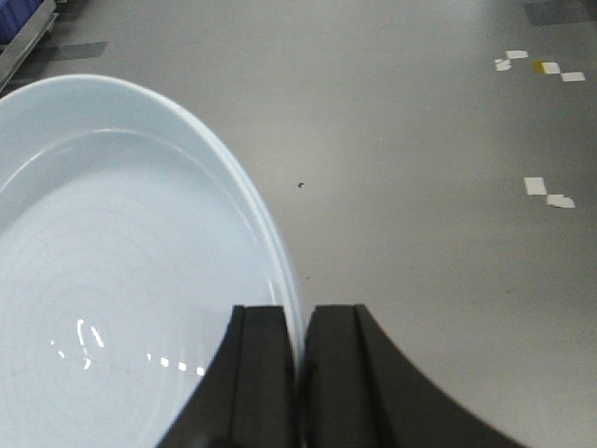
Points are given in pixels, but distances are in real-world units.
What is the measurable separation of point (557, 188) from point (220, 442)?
1.548 metres

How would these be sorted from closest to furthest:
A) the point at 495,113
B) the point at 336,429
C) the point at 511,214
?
the point at 336,429
the point at 511,214
the point at 495,113

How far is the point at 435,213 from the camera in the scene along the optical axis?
4.690 ft

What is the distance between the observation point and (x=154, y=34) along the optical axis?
4.552 feet

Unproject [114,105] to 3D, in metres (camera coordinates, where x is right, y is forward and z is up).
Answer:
(-0.058, 0.150, 0.037)

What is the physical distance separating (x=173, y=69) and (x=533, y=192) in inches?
66.97

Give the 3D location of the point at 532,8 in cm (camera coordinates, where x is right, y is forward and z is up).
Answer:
(101.3, 206.2, 93.6)

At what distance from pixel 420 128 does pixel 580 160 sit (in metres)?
0.503

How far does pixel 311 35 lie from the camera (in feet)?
7.487

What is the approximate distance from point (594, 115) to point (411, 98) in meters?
0.604

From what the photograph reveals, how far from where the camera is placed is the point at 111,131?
6.16 inches

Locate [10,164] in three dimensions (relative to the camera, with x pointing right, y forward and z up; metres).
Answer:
(-0.098, 0.163, 0.020)

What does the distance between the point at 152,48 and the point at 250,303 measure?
5.971 ft

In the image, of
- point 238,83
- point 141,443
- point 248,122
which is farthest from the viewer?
point 238,83

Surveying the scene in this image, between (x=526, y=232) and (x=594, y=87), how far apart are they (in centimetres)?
71.9

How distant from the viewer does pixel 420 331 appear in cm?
120.1

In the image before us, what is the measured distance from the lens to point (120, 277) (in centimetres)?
16.1

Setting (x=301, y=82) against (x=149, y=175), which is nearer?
(x=149, y=175)

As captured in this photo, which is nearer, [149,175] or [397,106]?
[149,175]

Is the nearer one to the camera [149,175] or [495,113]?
[149,175]

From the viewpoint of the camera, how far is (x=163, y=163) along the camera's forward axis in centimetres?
15.4

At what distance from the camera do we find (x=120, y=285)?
16.1 centimetres

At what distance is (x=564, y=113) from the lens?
160.7 centimetres
